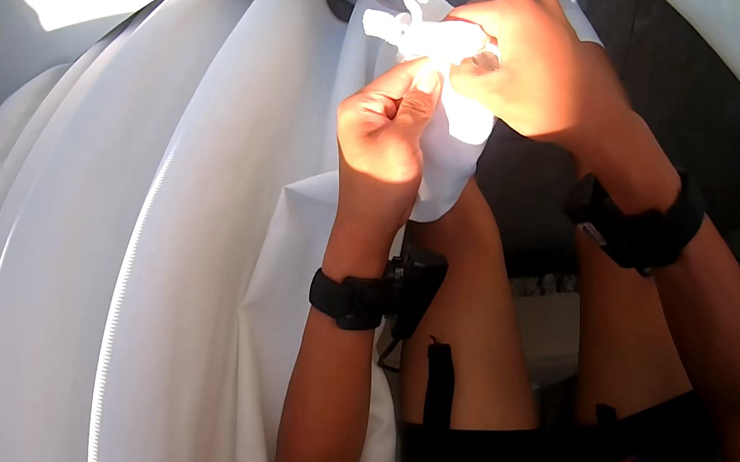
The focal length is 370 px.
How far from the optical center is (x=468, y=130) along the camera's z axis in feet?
0.762

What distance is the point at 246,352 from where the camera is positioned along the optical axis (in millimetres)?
287

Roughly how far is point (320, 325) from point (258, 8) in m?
0.373

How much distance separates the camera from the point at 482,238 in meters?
0.383

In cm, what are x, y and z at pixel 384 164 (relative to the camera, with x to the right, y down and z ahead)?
(0.8, -3.9, 21.0)

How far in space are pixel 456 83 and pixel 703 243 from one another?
170mm

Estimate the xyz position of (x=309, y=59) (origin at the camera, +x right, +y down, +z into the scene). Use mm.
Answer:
(-83, -231, 450)

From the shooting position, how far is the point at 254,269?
314 mm

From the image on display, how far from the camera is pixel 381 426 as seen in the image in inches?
12.39

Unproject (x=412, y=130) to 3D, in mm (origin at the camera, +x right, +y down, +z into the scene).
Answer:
(25, -60, 212)

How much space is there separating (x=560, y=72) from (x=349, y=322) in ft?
0.634

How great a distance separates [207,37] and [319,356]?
428mm

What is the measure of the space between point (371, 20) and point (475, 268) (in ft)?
0.840

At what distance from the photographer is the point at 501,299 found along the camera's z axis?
367 mm

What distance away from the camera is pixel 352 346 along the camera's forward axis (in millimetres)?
238

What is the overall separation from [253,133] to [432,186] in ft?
0.543

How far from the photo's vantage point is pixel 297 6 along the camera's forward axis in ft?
1.408

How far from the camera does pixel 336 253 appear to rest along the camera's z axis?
23.0 cm
